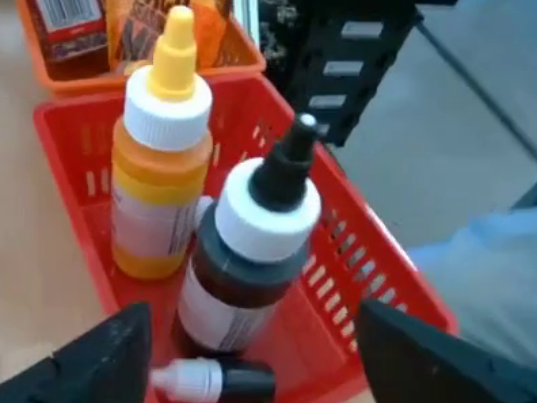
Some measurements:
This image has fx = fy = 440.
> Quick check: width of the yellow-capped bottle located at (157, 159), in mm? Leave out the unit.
33
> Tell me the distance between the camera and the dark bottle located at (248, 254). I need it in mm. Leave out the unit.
122
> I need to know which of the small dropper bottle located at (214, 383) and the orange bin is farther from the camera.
orange bin
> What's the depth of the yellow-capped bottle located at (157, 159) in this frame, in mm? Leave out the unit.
141
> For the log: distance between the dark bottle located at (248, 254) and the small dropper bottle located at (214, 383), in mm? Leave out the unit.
62
